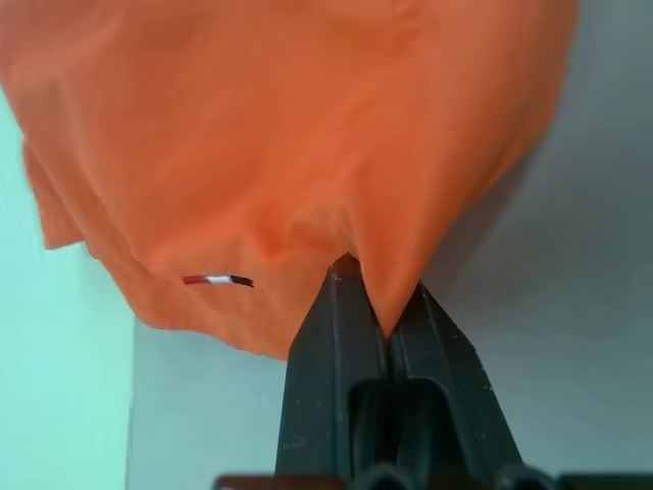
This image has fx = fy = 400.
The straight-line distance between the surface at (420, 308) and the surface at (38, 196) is 22.9 centimetres.
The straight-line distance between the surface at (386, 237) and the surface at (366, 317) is 1.5 centimetres.
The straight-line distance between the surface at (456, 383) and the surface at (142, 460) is 24.8 centimetres.
